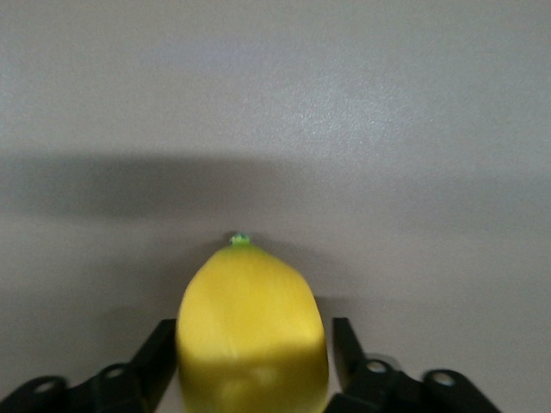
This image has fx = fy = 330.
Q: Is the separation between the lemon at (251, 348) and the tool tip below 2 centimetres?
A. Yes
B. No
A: B. No
